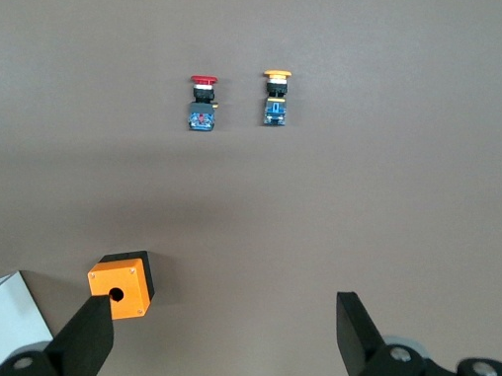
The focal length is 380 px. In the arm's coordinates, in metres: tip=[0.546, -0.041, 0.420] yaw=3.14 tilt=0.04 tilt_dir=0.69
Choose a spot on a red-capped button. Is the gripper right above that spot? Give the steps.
Red-capped button: at (200, 80)
Spot straight below the gripper: (247, 161)
Error right in the picture ~ -0.064 m
Error up in the picture ~ 0.120 m
Picture right, in the arm's axes = (cos(yaw), sin(yaw)) = (cos(3.14), sin(3.14)) = (-1.000, 0.002)
Picture up, in the arm's axes = (-sin(yaw), cos(yaw)) = (-0.002, -1.000)
Move = error right * picture right + error up * picture up = -0.064 * (-1.000, 0.002) + 0.120 * (-0.002, -1.000) = (0.064, -0.120) m
New position = tip + move = (0.546, -0.041) + (0.064, -0.120) = (0.610, -0.161) m
Length of the move = sqrt(0.064**2 + (-0.120)**2) = 0.136 m
Lined up (within 0.02 m)? 0.136 >= 0.02, so no
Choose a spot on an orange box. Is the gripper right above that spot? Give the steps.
Orange box: at (121, 275)
Spot straight below the gripper: (247, 161)
Error right in the picture ~ -0.182 m
Error up in the picture ~ -0.155 m
Picture right, in the arm's axes = (cos(yaw), sin(yaw)) = (cos(3.14), sin(3.14)) = (-1.000, 0.002)
Picture up, in the arm's axes = (-sin(yaw), cos(yaw)) = (-0.002, -1.000)
Move = error right * picture right + error up * picture up = -0.182 * (-1.000, 0.002) + (-0.155) * (-0.002, -1.000) = (0.182, 0.155) m
New position = tip + move = (0.546, -0.041) + (0.182, 0.155) = (0.728, 0.114) m
Length of the move = sqrt(0.182**2 + 0.155**2) = 0.239 m
Lined up (within 0.02 m)? 0.239 >= 0.02, so no
